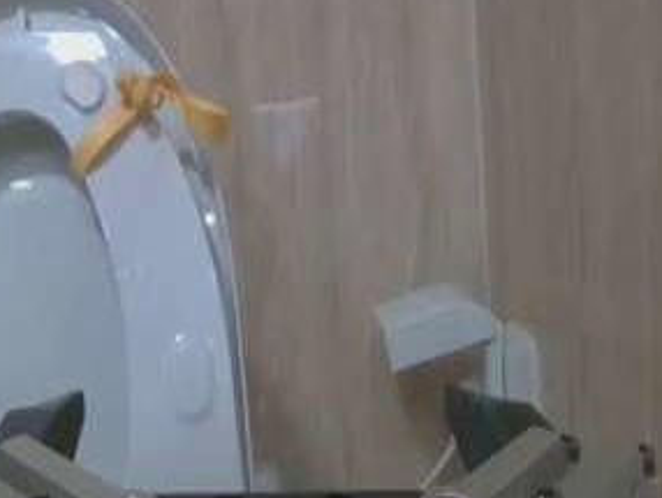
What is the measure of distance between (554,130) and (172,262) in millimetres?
378

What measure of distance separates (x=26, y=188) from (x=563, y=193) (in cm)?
49.2

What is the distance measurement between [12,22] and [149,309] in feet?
0.83

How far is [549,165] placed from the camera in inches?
29.66

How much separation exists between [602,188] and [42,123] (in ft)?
1.57

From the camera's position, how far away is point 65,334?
0.62m

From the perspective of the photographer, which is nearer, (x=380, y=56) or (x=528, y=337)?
(x=528, y=337)

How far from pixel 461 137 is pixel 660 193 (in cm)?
40.5

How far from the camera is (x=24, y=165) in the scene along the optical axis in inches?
25.06

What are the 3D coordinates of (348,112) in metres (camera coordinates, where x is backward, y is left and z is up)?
(-0.939, -0.018, 0.130)

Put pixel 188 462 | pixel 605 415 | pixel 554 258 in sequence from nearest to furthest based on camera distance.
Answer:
pixel 188 462 → pixel 605 415 → pixel 554 258

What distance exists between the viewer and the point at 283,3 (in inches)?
36.32

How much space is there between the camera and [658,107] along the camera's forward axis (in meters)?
0.56

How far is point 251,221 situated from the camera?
931 mm

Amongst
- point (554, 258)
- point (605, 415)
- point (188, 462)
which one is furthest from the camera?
point (554, 258)

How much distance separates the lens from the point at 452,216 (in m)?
0.95

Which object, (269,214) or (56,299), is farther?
(269,214)

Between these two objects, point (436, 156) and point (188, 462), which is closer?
point (188, 462)

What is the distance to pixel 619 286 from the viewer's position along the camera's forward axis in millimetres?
628

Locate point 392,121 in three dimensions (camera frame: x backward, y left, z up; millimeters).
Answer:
(-944, -72, 121)

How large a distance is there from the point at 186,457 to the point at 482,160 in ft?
1.75

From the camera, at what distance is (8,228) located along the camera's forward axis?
63.2 cm

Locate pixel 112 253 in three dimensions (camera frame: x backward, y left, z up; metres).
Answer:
(-0.589, 0.178, -0.002)
